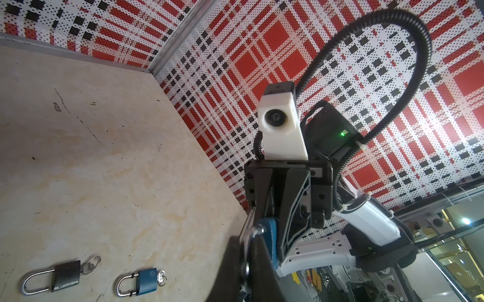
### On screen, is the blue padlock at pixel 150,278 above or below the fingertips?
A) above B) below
B)

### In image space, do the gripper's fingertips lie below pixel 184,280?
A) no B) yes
A)

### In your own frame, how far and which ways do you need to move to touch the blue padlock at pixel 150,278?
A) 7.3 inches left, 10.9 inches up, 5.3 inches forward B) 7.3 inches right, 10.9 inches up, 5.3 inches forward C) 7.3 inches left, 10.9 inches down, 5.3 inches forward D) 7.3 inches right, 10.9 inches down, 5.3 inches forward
C)

